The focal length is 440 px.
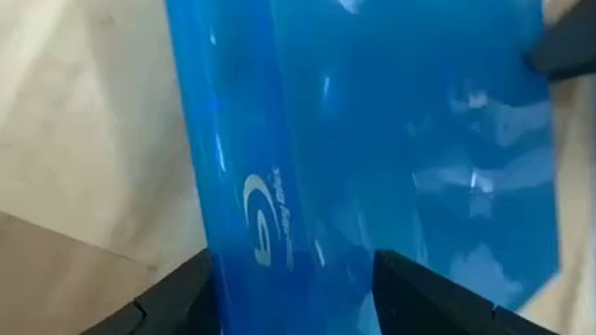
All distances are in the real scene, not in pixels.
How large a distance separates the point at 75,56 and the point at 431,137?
0.390 ft

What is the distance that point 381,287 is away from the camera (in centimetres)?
10.0

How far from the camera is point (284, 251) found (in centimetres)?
11.3

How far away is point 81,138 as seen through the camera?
9.5cm

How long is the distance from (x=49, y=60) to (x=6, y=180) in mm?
27

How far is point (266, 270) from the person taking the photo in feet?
0.352

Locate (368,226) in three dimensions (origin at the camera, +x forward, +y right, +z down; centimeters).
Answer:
(13.6, 2.1, 1.8)

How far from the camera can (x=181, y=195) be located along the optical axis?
0.110 m

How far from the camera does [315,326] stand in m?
0.118

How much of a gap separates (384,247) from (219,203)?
0.214ft

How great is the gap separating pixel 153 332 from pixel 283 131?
0.066m

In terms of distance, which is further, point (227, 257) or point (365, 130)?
point (365, 130)

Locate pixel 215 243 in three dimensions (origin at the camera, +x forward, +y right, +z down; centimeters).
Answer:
(9.8, -1.9, 1.7)

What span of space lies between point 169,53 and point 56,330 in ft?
0.231

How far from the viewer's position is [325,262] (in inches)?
4.83

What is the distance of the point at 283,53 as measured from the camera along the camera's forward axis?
0.116 m

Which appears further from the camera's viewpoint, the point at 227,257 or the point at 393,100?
the point at 393,100

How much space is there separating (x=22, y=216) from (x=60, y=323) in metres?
0.025

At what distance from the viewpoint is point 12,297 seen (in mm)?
85

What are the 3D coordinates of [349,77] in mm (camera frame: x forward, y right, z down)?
(133, 15, -26)

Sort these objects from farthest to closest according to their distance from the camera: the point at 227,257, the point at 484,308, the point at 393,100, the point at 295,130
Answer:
the point at 393,100 > the point at 295,130 > the point at 227,257 > the point at 484,308

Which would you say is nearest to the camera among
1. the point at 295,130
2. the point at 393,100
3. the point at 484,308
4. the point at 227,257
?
the point at 484,308

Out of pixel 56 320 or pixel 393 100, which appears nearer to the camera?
pixel 56 320
